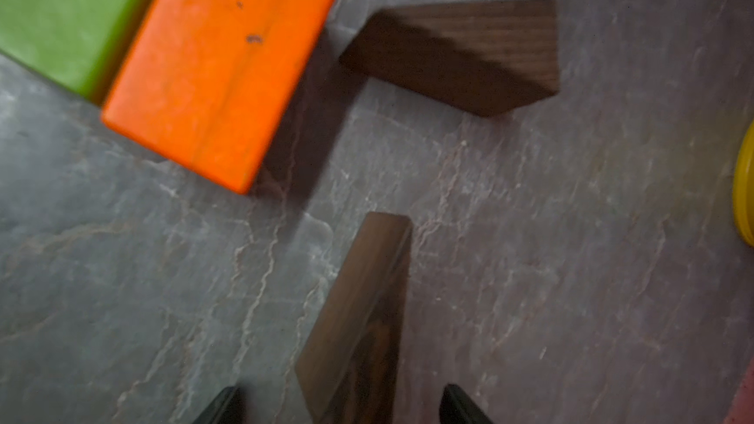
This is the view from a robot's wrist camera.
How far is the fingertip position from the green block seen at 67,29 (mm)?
108 millimeters

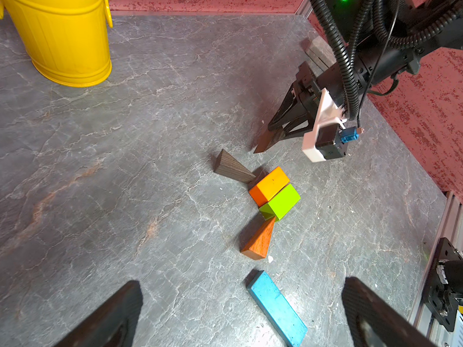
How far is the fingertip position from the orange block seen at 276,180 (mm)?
244 millimeters

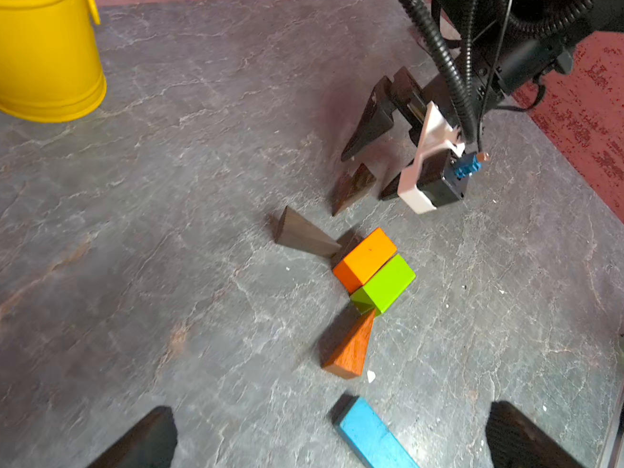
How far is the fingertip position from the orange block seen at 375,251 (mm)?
233 millimeters

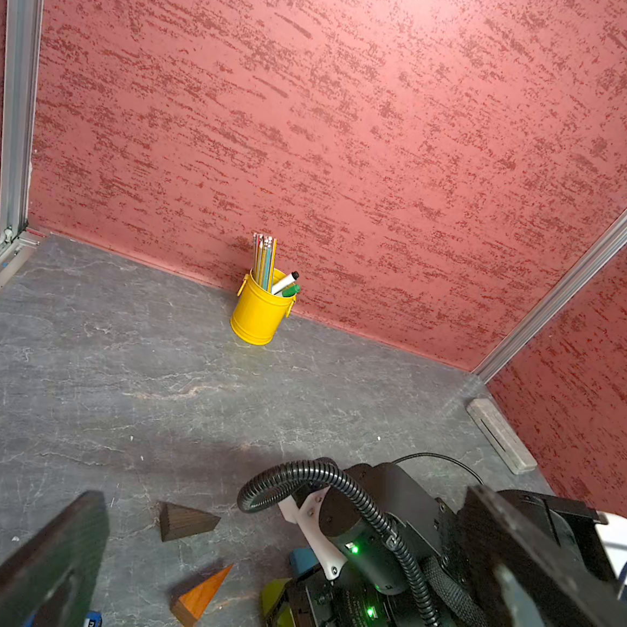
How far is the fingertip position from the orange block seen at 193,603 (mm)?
345 millimeters

